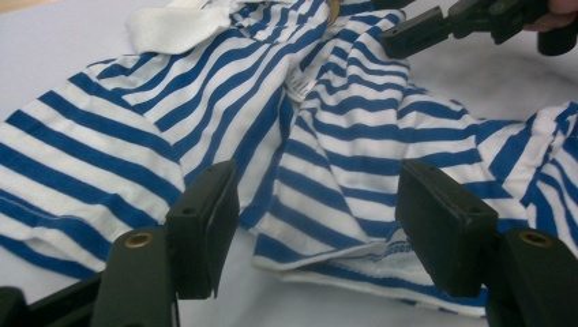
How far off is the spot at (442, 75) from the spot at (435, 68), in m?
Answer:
I'd say 0.008 m.
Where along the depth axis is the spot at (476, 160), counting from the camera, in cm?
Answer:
The camera is 17.0 cm from the spot at (476, 160).
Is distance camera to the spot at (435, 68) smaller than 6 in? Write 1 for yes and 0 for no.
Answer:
0
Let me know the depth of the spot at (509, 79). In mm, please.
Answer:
About 225 mm.
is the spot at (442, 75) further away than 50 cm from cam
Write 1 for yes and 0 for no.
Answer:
0
